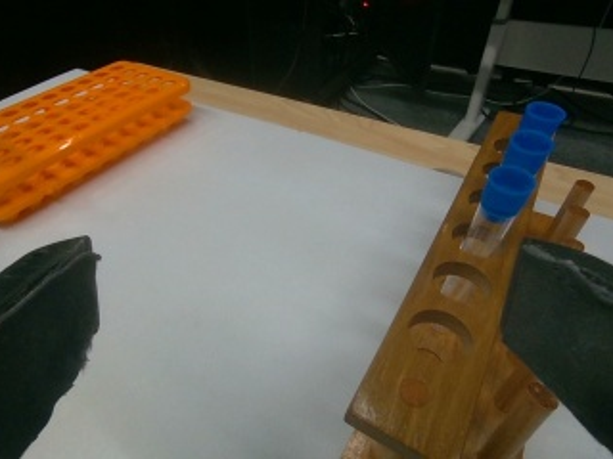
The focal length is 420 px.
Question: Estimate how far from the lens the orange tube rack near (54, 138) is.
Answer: 14.8in.

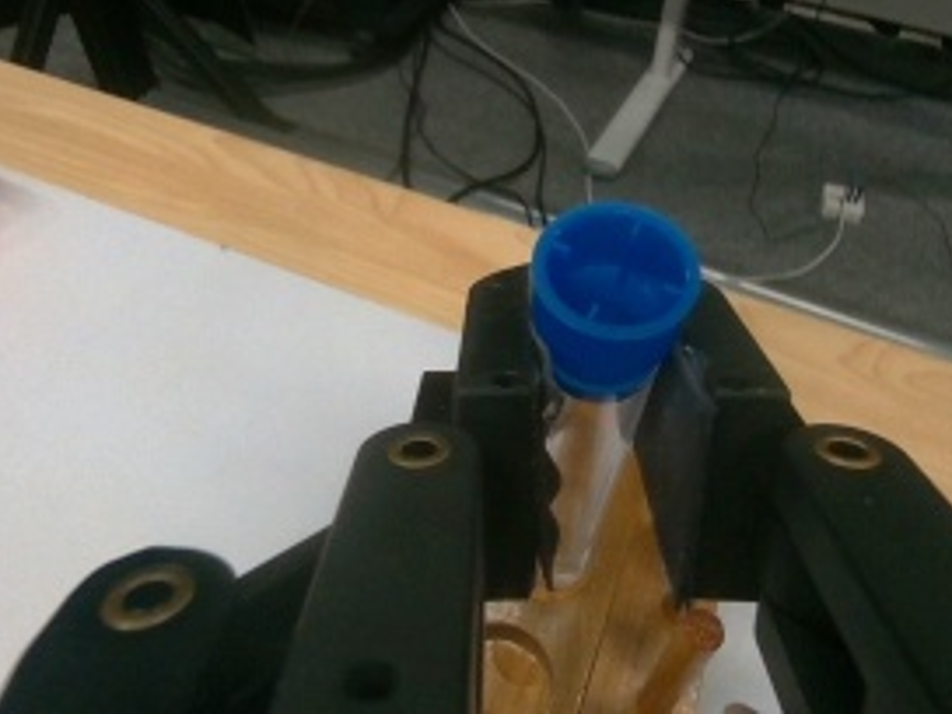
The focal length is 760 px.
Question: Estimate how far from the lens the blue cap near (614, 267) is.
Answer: 3.6in.

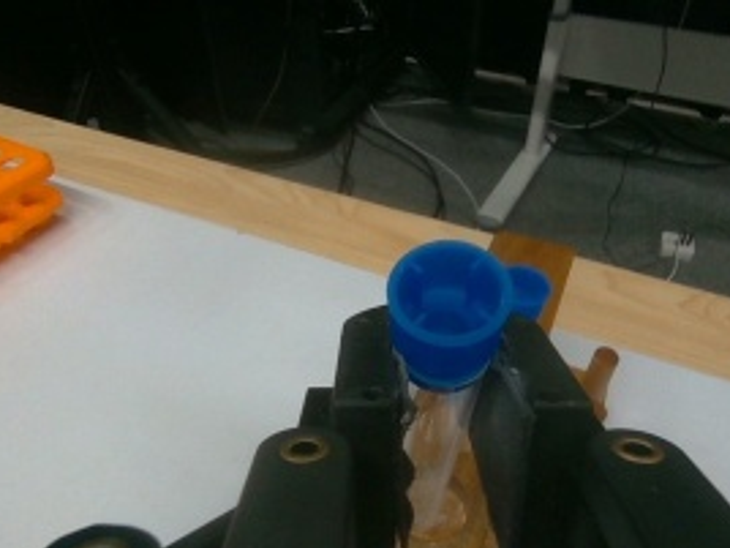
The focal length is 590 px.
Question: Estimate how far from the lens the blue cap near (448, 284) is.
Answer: 3.3in.

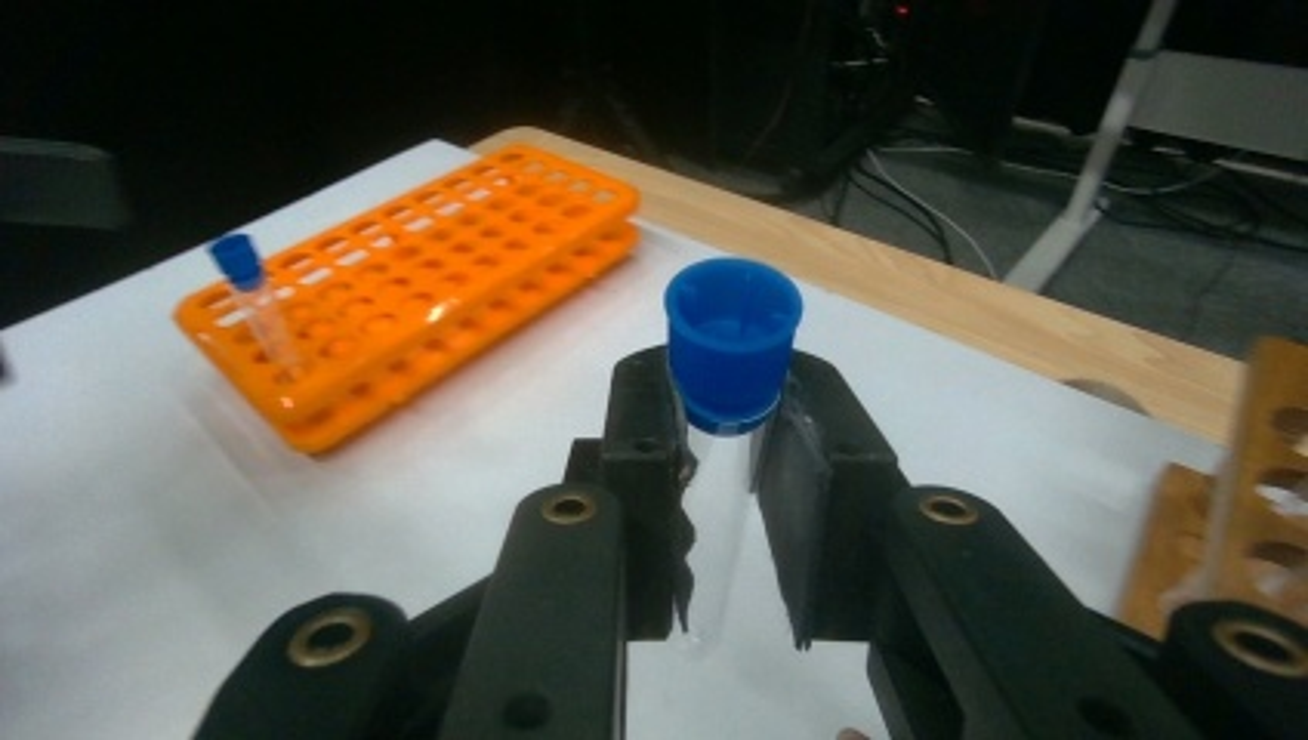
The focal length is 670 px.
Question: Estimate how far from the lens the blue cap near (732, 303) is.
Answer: 2.8in.

